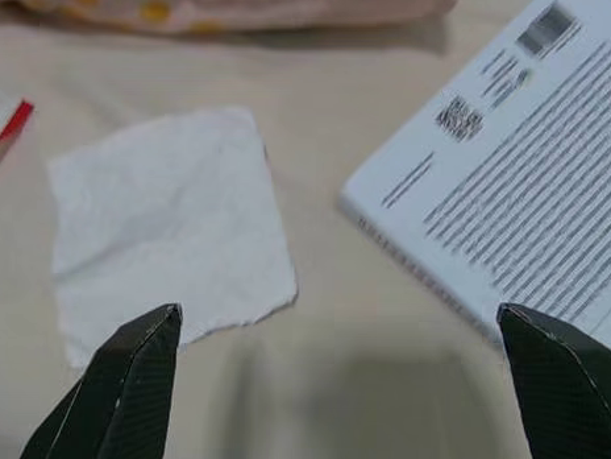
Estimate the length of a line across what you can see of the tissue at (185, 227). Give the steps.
Actual span ≈ 9.8 cm
Edges: (52, 261), (277, 204)
Apparent span = √((277 − 52)² + (261 − 204)²) = 232 px
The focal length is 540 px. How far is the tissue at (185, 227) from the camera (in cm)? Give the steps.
Depth = focal length × actual span / apparent span = 540 × 9.8 / 232 = 22.8 cm
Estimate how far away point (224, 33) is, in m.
0.269
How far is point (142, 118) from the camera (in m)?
0.253
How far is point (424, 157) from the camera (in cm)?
22.2
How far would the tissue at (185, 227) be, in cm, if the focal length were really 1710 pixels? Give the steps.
Depth = focal length × actual span / apparent span = 1710 × 9.8 / 232 = 72.2 cm
